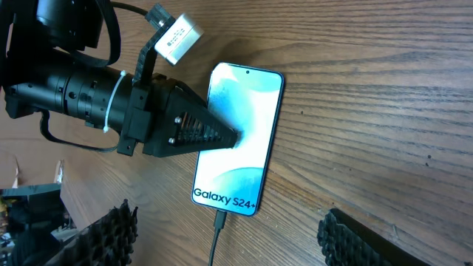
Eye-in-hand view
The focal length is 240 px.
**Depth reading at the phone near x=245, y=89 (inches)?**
10.3 inches

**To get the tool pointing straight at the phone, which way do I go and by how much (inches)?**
0.4 inches to the right / 0.2 inches up

